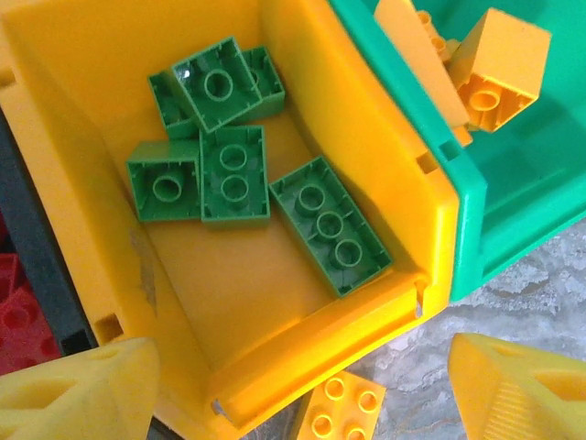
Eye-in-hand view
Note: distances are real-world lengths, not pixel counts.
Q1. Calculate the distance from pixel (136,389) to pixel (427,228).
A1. Approximately 107 millimeters.

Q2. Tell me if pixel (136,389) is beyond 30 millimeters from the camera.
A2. Yes

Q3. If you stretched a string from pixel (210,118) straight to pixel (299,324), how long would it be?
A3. The distance is about 101 millimeters.

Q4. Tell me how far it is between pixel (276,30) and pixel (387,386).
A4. Roughly 184 millimeters.

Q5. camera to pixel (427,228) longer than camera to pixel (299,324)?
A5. No

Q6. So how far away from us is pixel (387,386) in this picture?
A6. About 183 millimeters.

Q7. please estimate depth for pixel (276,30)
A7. Roughly 169 millimeters from the viewpoint.

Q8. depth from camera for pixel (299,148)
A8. I'd say 202 millimeters.

